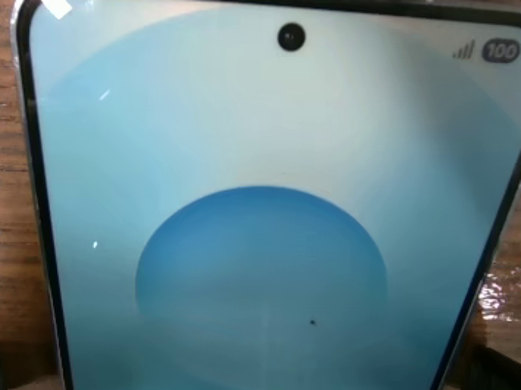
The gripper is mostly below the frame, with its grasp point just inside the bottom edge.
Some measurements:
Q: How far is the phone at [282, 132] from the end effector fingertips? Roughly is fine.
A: 5 cm
